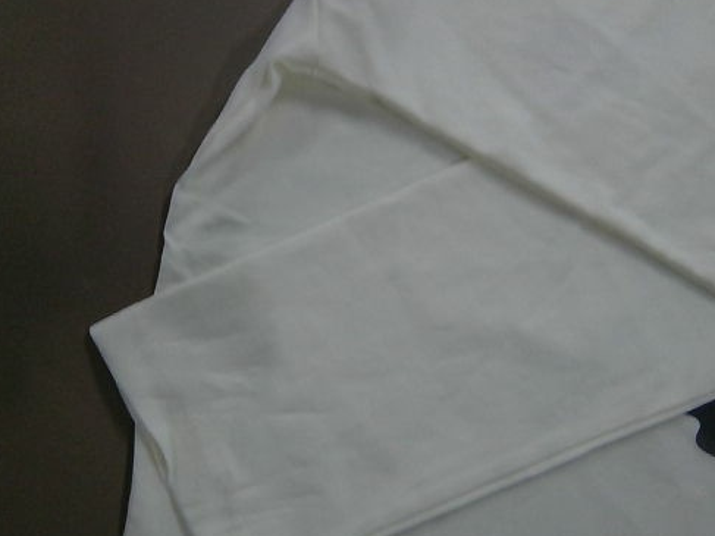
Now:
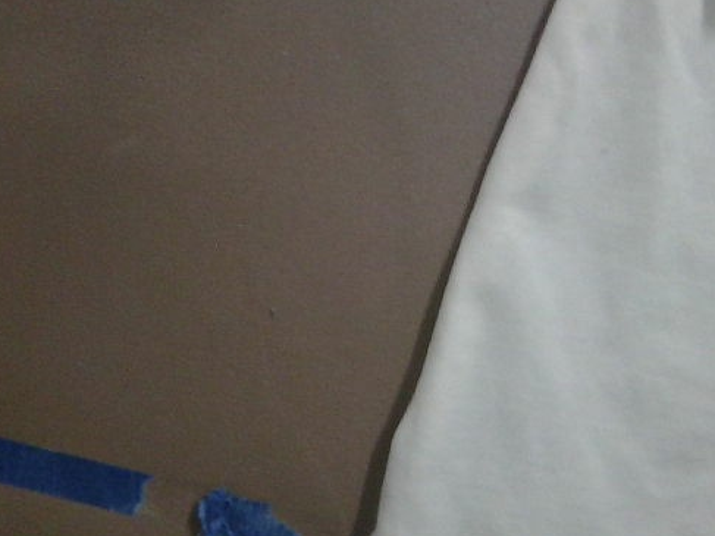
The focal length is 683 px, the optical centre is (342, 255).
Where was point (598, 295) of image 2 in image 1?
out of view
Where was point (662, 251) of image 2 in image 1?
out of view
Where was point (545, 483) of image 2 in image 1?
out of view
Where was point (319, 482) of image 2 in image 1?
out of view
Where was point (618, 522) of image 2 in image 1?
out of view
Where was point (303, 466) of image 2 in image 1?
out of view
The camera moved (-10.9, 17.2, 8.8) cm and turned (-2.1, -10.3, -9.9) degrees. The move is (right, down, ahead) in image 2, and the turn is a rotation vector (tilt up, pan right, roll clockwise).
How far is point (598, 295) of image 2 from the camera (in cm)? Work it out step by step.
In image 1: out of view, so can't triangulate
Depth by eye ≈ 16.3 cm
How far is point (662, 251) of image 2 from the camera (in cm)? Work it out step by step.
In image 1: out of view, so can't triangulate
Depth by eye ≈ 16.4 cm
